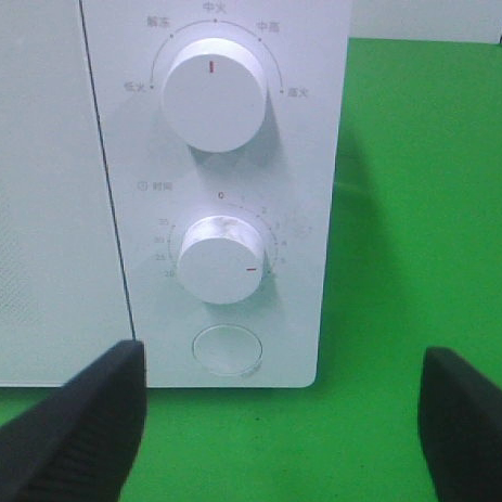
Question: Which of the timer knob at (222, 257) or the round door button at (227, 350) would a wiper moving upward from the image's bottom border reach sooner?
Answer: The round door button.

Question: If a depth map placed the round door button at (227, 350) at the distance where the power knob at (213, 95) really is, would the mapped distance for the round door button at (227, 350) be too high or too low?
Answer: Too low.

